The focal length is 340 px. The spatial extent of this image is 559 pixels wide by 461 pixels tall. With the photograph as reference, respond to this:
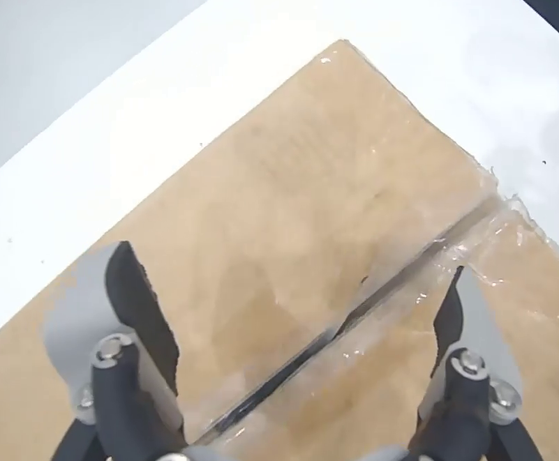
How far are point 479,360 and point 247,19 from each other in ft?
1.421

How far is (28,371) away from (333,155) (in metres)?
0.211

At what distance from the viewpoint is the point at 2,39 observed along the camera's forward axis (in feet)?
4.286

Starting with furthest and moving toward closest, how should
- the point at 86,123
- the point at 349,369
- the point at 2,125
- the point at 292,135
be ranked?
the point at 2,125, the point at 86,123, the point at 292,135, the point at 349,369

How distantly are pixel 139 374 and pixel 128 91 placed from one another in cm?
40.8

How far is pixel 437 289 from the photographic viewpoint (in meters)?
0.154

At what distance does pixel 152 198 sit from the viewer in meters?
0.196

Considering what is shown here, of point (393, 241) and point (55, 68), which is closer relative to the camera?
point (393, 241)

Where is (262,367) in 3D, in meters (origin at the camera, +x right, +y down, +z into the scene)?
(-0.009, 0.068, 0.161)

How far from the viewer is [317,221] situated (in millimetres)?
174

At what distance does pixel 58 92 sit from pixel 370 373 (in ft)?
4.749

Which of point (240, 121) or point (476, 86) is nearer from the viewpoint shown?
point (240, 121)

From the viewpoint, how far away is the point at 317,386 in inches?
6.19

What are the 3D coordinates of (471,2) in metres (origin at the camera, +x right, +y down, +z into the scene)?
(0.212, -0.254, 0.362)

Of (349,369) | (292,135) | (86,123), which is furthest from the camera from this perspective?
(86,123)

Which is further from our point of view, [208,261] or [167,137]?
[167,137]

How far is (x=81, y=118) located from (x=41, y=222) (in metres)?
0.131

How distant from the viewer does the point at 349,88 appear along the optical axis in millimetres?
186

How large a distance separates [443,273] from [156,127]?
0.350 metres

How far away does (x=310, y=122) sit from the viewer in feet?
0.613

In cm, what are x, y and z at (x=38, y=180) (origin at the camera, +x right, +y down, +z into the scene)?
(-28.7, -6.0, 40.5)

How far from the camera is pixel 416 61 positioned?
14.09 inches

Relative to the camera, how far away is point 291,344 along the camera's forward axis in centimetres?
15.9
